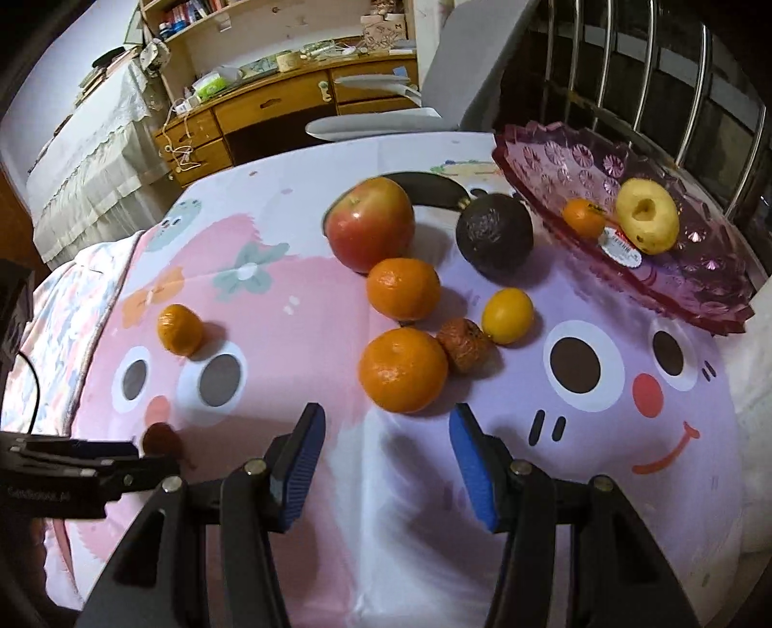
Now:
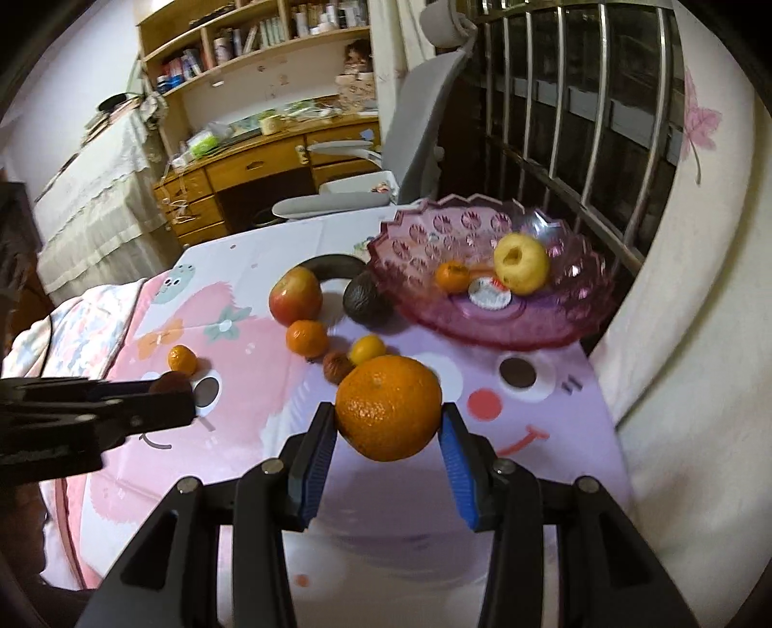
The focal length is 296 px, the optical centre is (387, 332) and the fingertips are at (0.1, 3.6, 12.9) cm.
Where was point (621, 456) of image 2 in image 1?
[740, 454]
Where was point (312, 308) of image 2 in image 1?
[403, 240]
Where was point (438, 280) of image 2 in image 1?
[569, 219]
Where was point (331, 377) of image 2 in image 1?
[456, 350]
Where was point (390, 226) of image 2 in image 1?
[506, 141]
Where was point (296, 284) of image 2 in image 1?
[380, 200]
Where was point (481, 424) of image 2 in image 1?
[646, 420]
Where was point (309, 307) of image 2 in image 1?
[399, 237]
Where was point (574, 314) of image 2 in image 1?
[711, 289]
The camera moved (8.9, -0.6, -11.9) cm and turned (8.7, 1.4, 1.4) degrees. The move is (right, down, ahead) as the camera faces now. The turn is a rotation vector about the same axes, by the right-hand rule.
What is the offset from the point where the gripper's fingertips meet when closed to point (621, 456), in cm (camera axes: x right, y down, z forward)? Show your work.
Same point in image 1: (740, 454)
Lens distortion: too large to triangulate
Depth by eye ≈ 19.6 cm
Right of the camera ≈ 22.3 cm
Down from the camera ≈ 11.8 cm
From the fingertips = (right, down, depth) − fingertips = (22.3, 11.8, 19.6) − (0.1, 3.6, 12.9) = (22.2, 8.2, 6.7) cm
If I closed now, would that point be between the fingertips? no
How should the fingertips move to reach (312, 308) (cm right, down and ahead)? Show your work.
Same point in image 1: (403, 240)
Lens distortion: small
With the camera's turn undone = (403, 240) rotated by (-8.7, -1.4, -1.4) degrees = (394, 287)
Disparity in x = 394 − 312 = 82 px
Pixels from centre = 394 − 387 = 7 px
Depth = (focal length × move right − pixels from centre × move ahead) ÷ disparity = (296 × 8.9 − 7 × (-11.9)) ÷ 82 = (2634.4 − (-83.3)) ÷ 82 = 2717.7 ÷ 82 = 33.1 cm
Right of the camera = (x − centre x) × depth ÷ focal length = (312 − 387) × 33.1 ÷ 296 = -8.4 cm
Down from the camera = (y − centre y) × depth ÷ focal length = (308 − 332) × 33.1 ÷ 296 = -2.7 cm
From the fingertips = (right, down, depth) − fingertips = (-8.4, -2.7, 33.1) − (0.1, 3.6, 12.9) = (-8.5, -6.3, 20.2) cm
If I closed now, would that point be between the fingertips? no
